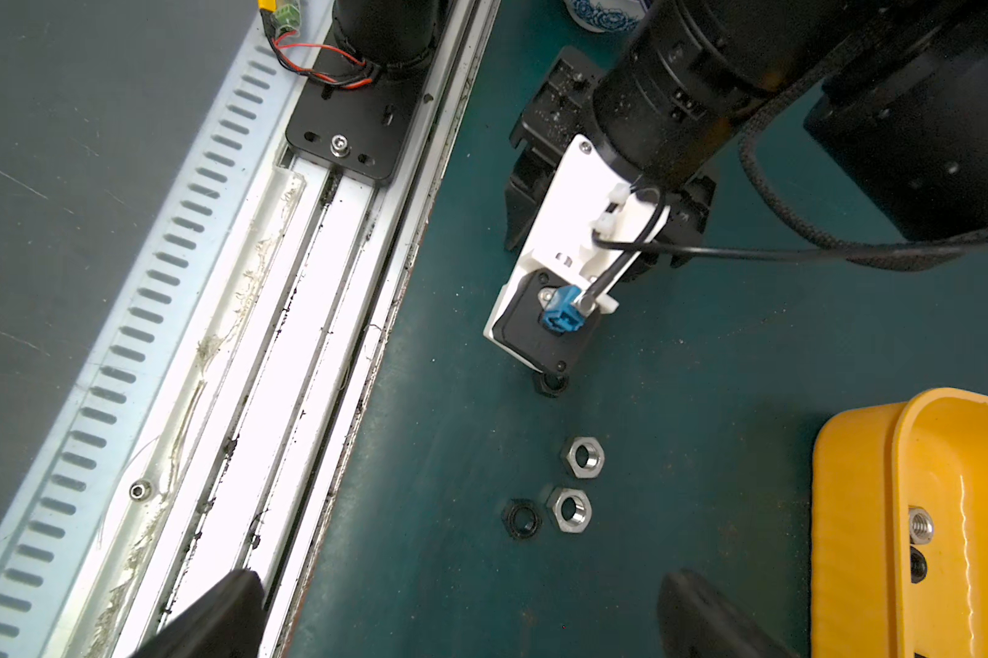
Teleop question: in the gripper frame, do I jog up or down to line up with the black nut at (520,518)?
down
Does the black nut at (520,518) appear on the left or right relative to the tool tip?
right
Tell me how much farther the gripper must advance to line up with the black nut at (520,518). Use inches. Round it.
5
